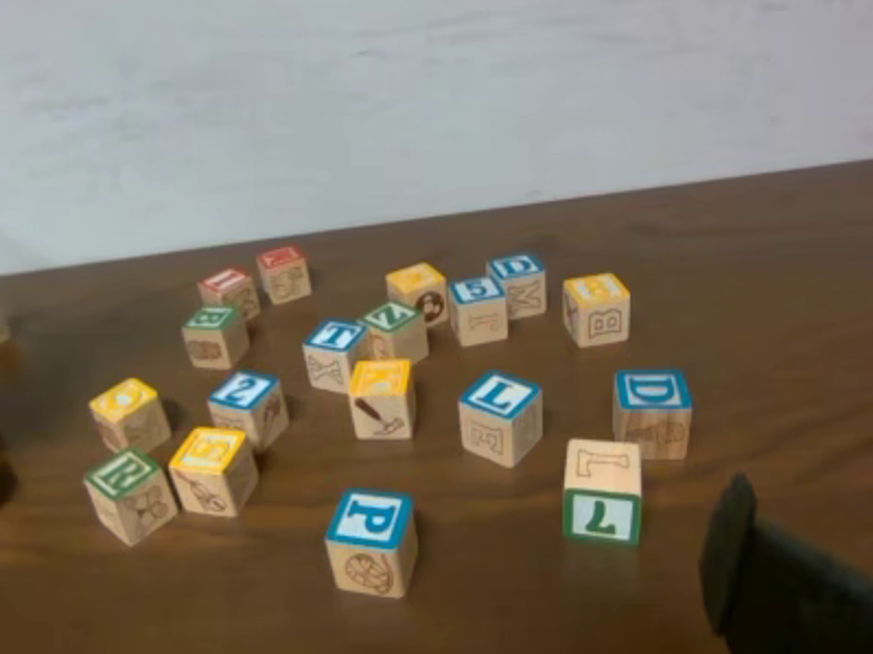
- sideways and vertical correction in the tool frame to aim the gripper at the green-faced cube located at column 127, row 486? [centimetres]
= left 10.1, down 13.1
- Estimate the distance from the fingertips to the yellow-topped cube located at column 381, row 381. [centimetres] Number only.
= 27.3
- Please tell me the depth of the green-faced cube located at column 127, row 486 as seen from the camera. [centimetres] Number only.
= 32.9
